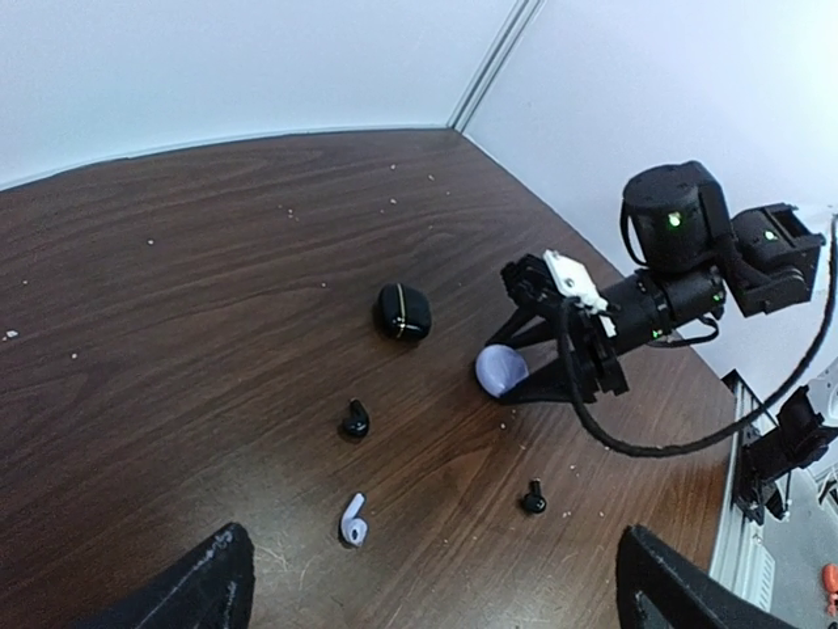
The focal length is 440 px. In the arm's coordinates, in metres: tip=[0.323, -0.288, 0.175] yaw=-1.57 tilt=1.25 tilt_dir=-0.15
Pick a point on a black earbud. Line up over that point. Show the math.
Black earbud: pixel (356, 425)
Where the gripper would land: (309, 622)
Offset right in the picture ~ 0.011 m
Offset up in the picture ~ 0.129 m
Picture right, in the arm's axes = (cos(yaw), sin(yaw)) = (cos(-1.57), sin(-1.57)) = (0.001, -1.000)
Picture up, in the arm's axes = (-sin(yaw), cos(yaw)) = (1.000, 0.001)
Move = offset right * picture right + offset up * picture up = 0.011 * (0.001, -1.000) + 0.129 * (1.000, 0.001) = (0.129, -0.011) m
New position = tip + move = (0.323, -0.288) + (0.129, -0.011) = (0.452, -0.299) m
Distance to move = sqrt(0.129**2 + (-0.011)**2) = 0.129 m
Lined up before moving (within 0.02 m)? 0.129 >= 0.02, so no
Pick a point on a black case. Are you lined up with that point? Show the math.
Black case: pixel (402, 308)
Where the gripper would land: (309, 622)
Offset right in the picture ~ 0.032 m
Offset up in the picture ~ 0.237 m
Picture right, in the arm's axes = (cos(yaw), sin(yaw)) = (cos(-1.57), sin(-1.57)) = (0.001, -1.000)
Picture up, in the arm's axes = (-sin(yaw), cos(yaw)) = (1.000, 0.001)
Move = offset right * picture right + offset up * picture up = 0.032 * (0.001, -1.000) + 0.237 * (1.000, 0.001) = (0.237, -0.032) m
New position = tip + move = (0.323, -0.288) + (0.237, -0.032) = (0.560, -0.320) m
Distance to move = sqrt(0.237**2 + (-0.032)**2) = 0.239 m
Lined up (within 0.02 m)? 0.239 >= 0.02, so no
